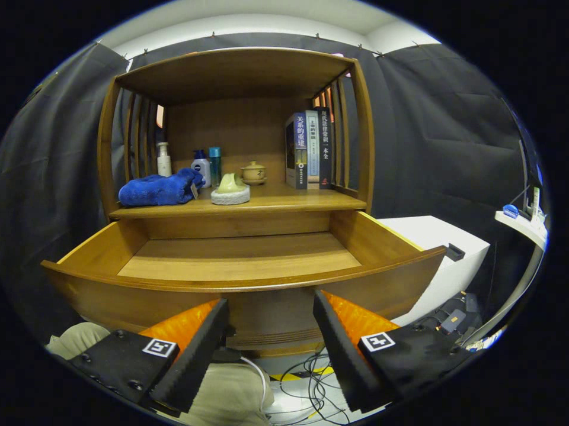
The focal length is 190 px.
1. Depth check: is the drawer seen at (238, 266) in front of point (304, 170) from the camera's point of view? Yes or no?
Yes.
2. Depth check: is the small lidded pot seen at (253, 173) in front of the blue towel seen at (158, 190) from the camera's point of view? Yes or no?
No.
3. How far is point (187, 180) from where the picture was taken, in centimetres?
Its depth is about 37.9 centimetres.
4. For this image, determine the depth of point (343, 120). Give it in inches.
16.3 inches or so.
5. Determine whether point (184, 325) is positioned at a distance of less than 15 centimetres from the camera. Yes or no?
Yes.
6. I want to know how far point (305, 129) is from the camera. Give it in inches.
I'd estimate 18.9 inches.
